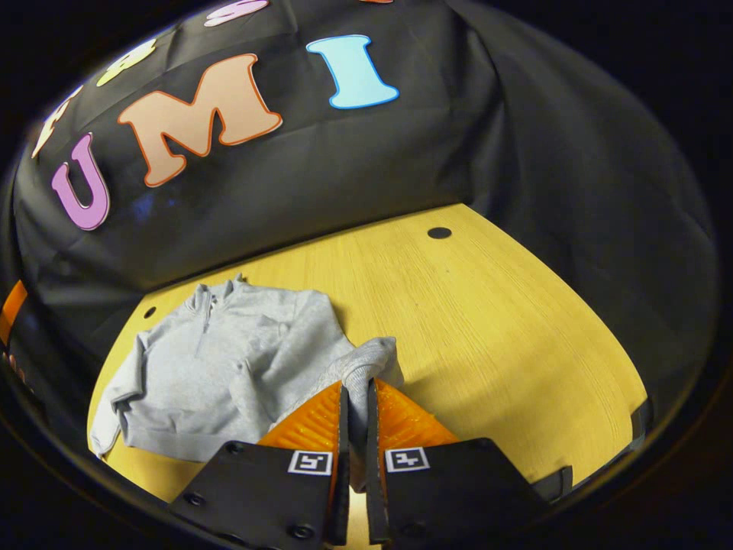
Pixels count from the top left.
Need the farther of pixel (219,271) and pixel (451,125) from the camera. Pixel (219,271)
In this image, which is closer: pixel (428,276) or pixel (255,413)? Pixel (255,413)
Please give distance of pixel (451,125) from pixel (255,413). Around 0.741 m
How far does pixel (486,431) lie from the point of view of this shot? Around 0.190 m
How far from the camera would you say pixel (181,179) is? Around 0.431 m
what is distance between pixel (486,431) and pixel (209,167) Around 0.746 m
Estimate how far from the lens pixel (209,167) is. Around 0.444 m
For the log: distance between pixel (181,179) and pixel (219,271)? Around 0.331 m
